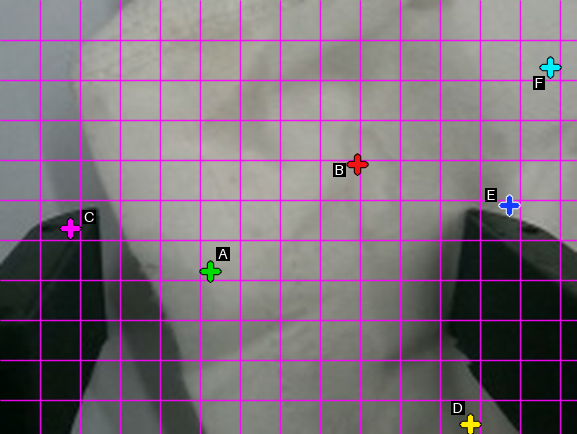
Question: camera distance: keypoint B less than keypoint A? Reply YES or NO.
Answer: NO

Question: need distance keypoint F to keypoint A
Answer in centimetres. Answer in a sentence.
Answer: I'd say 8.1cm.

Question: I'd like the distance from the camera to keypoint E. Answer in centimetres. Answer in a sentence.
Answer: I'd estimate 10.1cm.

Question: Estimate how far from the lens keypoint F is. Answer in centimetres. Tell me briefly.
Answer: About 12.3cm.

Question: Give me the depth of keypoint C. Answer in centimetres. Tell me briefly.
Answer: About 8.2cm from the camera.

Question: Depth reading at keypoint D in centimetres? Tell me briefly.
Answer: Approximately 10.7cm.

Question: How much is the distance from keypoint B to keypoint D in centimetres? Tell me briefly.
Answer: About 4.9cm apart.

